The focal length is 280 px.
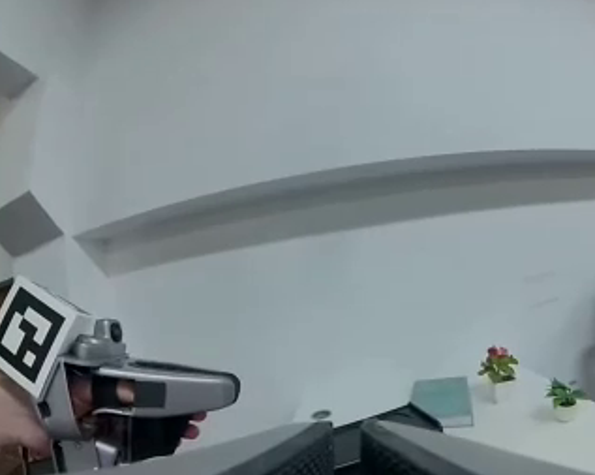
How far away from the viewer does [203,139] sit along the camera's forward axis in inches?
34.31

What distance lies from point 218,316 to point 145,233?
1.386 ft

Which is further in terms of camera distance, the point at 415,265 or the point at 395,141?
the point at 415,265

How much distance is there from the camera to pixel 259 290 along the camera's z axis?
93.7 centimetres

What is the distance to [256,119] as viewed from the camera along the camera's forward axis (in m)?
0.852

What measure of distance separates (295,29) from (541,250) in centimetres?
115.6

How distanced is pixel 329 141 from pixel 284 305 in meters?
0.525

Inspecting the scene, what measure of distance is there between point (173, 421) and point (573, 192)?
1375 mm

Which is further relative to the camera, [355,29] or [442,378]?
[355,29]

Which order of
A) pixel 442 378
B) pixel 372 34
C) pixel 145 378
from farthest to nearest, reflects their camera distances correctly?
pixel 372 34 > pixel 442 378 > pixel 145 378

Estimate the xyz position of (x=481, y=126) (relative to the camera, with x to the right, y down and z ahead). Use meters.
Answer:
(0.548, -0.363, 0.753)

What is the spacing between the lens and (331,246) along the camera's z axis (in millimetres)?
918

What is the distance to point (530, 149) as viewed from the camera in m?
0.722

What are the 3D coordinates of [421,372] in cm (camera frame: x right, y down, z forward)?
(40.5, 44.4, 80.9)

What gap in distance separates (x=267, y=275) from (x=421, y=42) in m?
0.932

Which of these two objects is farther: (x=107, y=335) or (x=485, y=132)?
(x=485, y=132)

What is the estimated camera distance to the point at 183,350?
3.144 ft

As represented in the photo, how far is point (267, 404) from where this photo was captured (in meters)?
0.878

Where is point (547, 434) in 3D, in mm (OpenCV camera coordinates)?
(510, 396, 358)

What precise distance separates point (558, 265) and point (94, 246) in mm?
1762

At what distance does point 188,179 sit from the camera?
0.863m

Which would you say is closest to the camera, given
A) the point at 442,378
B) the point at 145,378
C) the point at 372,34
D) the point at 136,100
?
the point at 145,378

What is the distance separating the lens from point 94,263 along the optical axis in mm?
1013
